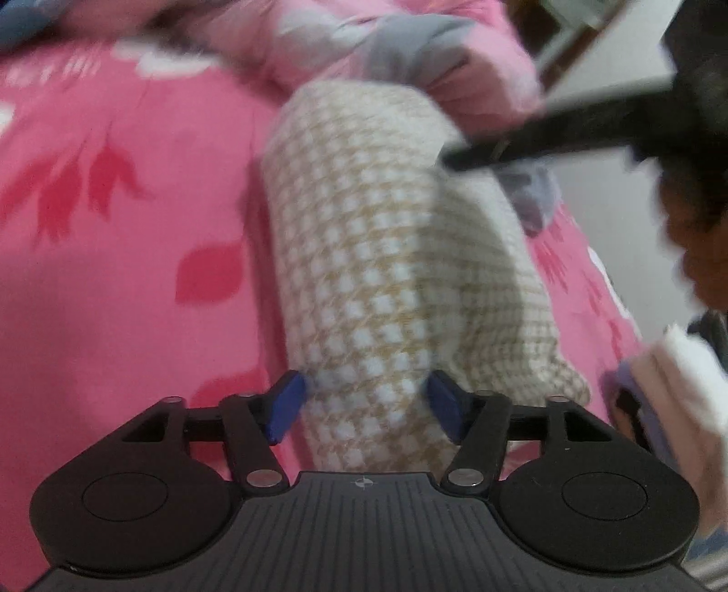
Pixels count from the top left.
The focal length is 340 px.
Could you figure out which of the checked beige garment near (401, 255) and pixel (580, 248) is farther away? Pixel (580, 248).
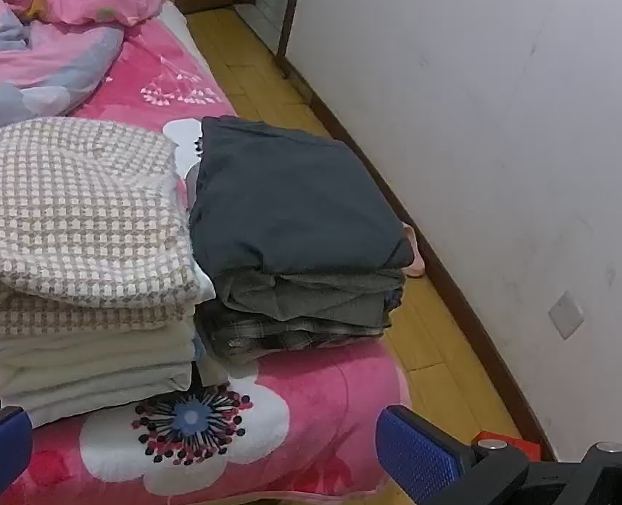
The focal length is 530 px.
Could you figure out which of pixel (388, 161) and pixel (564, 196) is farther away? Pixel (388, 161).
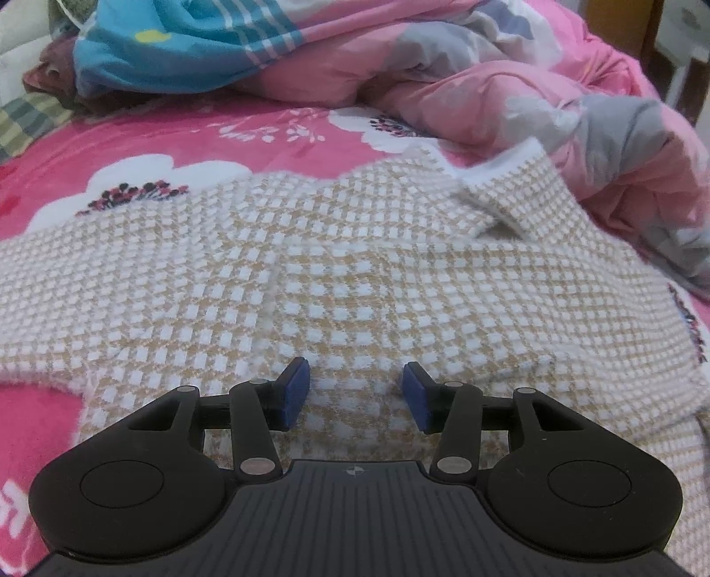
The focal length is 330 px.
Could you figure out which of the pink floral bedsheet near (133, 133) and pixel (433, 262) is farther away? The pink floral bedsheet near (133, 133).
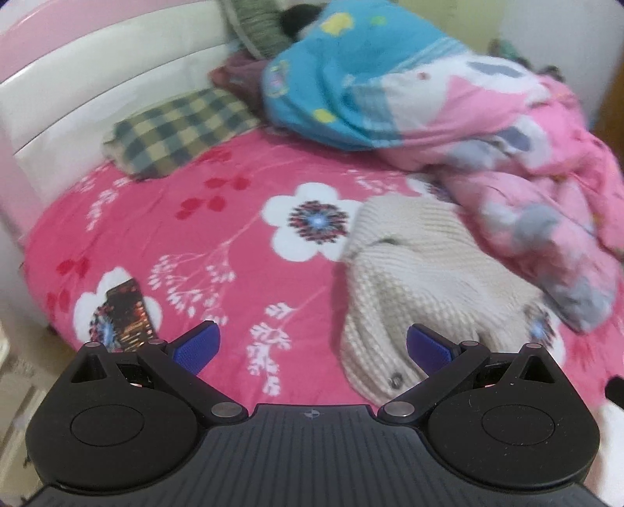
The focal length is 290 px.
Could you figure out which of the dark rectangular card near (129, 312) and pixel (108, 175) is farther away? Pixel (108, 175).
